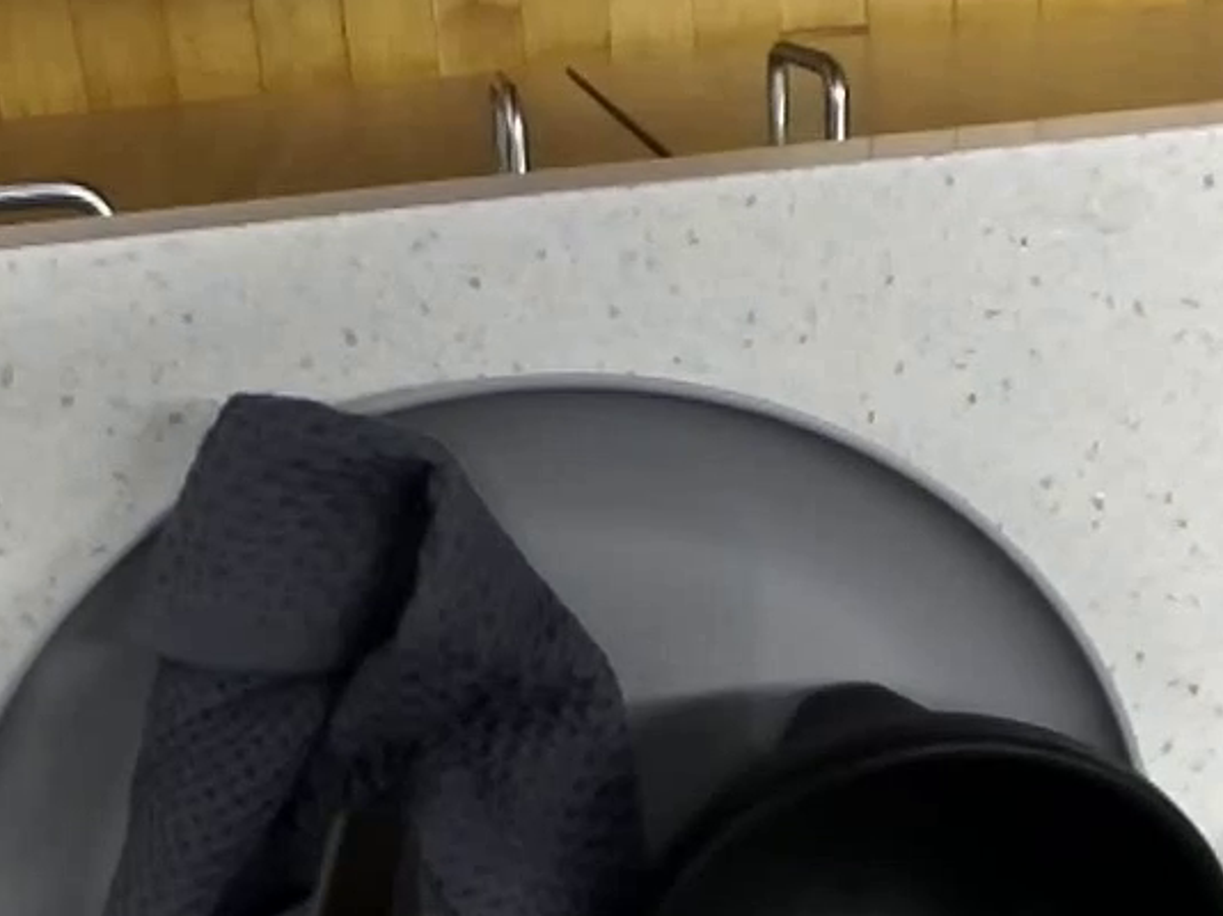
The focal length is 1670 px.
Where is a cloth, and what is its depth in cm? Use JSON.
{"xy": [383, 667], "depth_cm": 31.3}
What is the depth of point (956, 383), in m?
0.340
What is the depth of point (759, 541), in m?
0.347
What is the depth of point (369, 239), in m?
0.320
